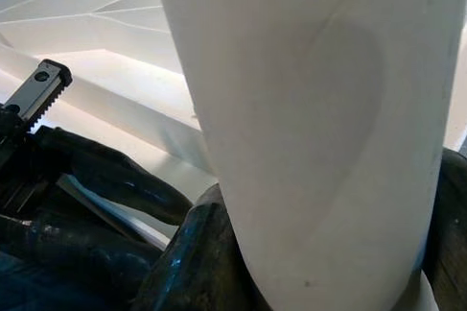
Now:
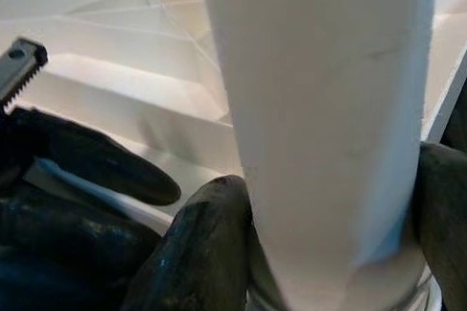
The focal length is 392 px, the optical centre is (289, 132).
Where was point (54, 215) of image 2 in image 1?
[72, 238]
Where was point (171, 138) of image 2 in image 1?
[192, 147]
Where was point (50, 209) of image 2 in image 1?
[69, 232]
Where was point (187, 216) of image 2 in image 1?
on the gripper
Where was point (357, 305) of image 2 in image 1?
out of view
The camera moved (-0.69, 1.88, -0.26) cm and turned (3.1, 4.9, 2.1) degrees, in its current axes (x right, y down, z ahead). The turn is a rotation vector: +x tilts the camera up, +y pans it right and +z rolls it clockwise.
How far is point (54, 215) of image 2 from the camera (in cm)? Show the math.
In image 1: (72, 238)
Lens distortion: small
With the camera's turn undone = (72, 238) rotated by (-3.1, -4.9, -2.1) degrees = (26, 277)
Parallax in y = 277 - 215 = 62 px
Pixels from centre = 277 - 132 = 145 px
Depth = (focal length * move down - pixels from centre * move ahead) / parallax = (392 * 1.88 - 145 * (-0.26)) / 62 = (736.96 - (-37.7)) / 62 = 774.66 / 62 = 12.5 cm
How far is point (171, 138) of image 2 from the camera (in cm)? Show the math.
In image 1: (192, 147)
Lens distortion: small
With the camera's turn undone = (192, 147) rotated by (-3.1, -4.9, -2.1) degrees = (156, 173)
Parallax in y = 173 - 138 = 35 px
Pixels from centre = 173 - 132 = 41 px
Depth = (focal length * move down - pixels from centre * move ahead) / parallax = (392 * 1.88 - 41 * (-0.26)) / 35 = (736.96 - (-10.66)) / 35 = 747.62 / 35 = 21.4 cm
